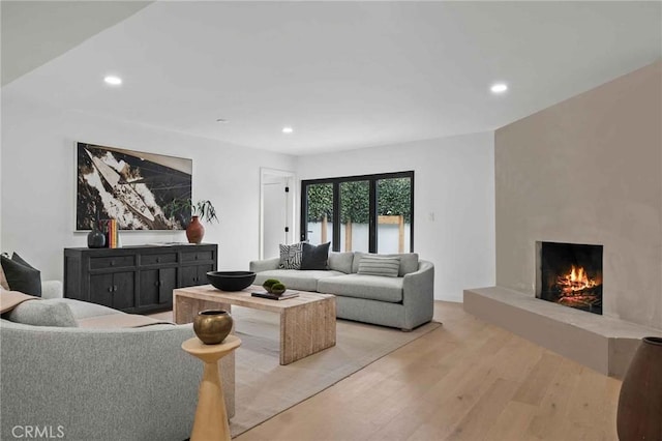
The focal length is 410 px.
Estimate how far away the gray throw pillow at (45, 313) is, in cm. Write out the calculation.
Edges: (4, 315), (75, 318)
Actual span ≈ 29.6 cm
Apparent span = √((75 - 4)² + (318 - 315)²) = 71 px
Distance = focal length · actual span / apparent span = 410 · 29.6 / 71 = 170.9 cm
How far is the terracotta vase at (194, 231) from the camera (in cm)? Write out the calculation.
Edges: (195, 215), (195, 244)
Actual span ≈ 37.7 cm
Apparent span = 244 - 215 = 29 px
Distance = focal length · actual span / apparent span = 410 · 37.7 / 29 = 533.0 cm
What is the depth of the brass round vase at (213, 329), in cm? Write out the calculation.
Edges: (193, 326), (232, 326)
Actual span ≈ 13.7 cm
Apparent span = 232 - 193 = 39 px
Distance = focal length · actual span / apparent span = 410 · 13.7 / 39 = 144.0 cm
